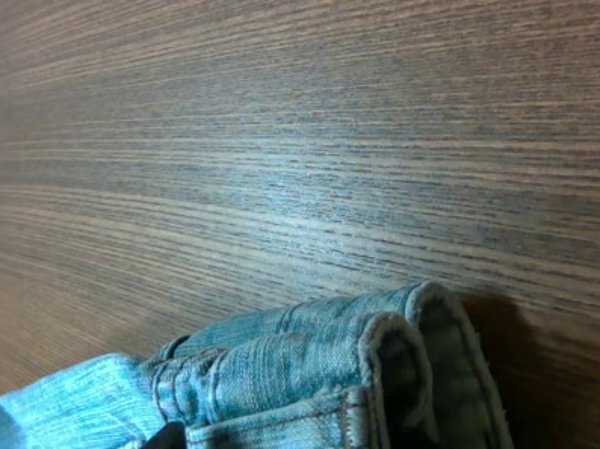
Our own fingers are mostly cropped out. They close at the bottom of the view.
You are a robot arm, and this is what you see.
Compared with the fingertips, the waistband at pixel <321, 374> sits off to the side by 0.4 cm right.
